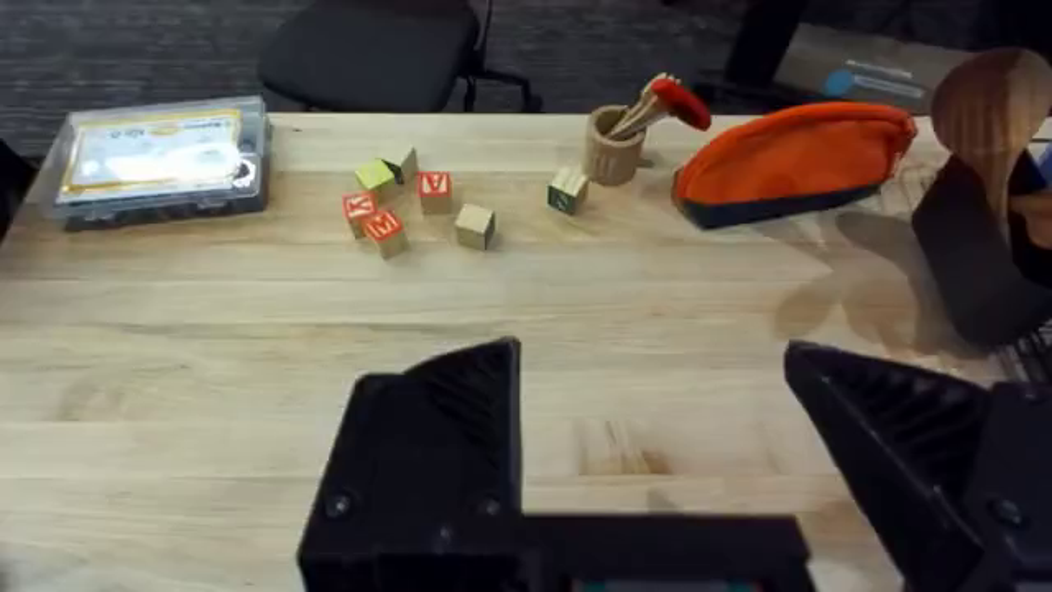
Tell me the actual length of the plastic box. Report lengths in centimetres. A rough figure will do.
23

